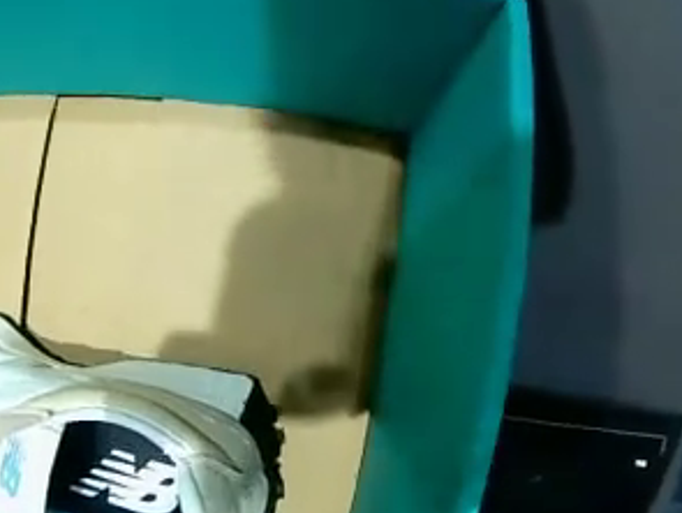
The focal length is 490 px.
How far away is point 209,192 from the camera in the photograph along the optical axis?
270mm

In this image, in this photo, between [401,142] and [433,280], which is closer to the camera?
[433,280]

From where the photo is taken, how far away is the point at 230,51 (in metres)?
0.219

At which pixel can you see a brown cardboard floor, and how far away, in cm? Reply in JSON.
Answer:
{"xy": [146, 206], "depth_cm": 26.4}

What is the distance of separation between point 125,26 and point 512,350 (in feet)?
0.683

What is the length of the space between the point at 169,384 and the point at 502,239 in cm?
18.1

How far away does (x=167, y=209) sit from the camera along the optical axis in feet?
0.871

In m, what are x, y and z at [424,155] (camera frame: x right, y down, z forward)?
(0.045, -0.054, 0.256)

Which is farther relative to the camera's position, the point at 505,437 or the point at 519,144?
the point at 505,437

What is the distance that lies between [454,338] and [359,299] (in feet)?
0.343

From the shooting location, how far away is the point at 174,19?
0.192 metres

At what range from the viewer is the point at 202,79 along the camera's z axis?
0.811 ft

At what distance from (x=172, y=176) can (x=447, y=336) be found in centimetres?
17.6

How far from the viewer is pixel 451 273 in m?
0.193

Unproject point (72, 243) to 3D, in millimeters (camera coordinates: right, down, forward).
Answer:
(-154, -13, 256)

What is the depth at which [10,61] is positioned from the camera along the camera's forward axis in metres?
0.214

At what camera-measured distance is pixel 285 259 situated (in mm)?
273

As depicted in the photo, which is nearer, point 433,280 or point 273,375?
point 433,280
